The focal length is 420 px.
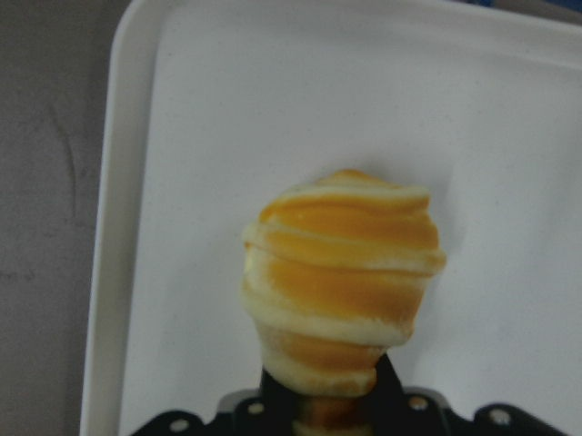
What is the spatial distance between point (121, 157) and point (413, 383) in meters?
0.14

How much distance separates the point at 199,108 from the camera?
0.476 feet

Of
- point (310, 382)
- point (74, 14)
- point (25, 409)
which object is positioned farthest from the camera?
point (25, 409)

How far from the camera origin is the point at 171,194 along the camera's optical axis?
0.490 feet

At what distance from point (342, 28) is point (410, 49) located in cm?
2.5

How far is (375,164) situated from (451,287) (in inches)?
2.22

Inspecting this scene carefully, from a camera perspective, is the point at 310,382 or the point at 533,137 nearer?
the point at 310,382

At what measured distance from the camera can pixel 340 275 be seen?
4.92 inches

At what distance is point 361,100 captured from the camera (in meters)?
0.15

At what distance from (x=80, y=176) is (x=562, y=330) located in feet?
0.63

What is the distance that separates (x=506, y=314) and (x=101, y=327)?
0.15 metres

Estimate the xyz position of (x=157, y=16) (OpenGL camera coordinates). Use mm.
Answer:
(-45, 65, -137)

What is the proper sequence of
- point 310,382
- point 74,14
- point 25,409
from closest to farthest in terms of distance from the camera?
point 310,382
point 74,14
point 25,409

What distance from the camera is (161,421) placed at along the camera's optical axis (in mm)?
104

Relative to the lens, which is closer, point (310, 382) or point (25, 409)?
point (310, 382)

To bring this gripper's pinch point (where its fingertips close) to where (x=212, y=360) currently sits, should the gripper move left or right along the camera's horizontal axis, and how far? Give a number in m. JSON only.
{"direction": "left", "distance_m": 0.043}

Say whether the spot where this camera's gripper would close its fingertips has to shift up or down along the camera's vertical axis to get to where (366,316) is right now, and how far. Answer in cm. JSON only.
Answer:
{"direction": "up", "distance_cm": 3.0}

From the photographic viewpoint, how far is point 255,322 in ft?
0.42

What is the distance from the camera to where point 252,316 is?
0.422 ft

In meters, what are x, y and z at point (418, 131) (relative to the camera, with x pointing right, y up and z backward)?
(0.044, 0.030, -0.151)

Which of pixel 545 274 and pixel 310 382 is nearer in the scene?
pixel 310 382

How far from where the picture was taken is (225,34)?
0.464 feet

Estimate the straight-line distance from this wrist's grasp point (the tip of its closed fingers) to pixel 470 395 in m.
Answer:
0.06

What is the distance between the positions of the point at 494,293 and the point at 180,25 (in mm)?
150

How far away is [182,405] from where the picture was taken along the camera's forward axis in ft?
0.53

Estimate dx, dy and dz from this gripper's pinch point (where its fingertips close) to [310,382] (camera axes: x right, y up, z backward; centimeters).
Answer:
(-0.7, 1.2, 4.0)

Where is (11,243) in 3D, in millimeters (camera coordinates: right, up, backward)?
(-103, -10, -151)
